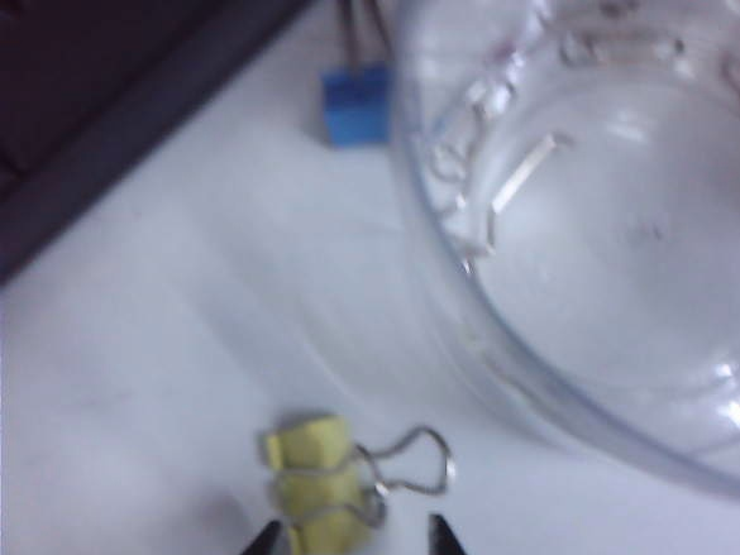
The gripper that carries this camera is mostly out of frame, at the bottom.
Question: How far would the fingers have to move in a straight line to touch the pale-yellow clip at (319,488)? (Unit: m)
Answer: Something like 0.029 meters.

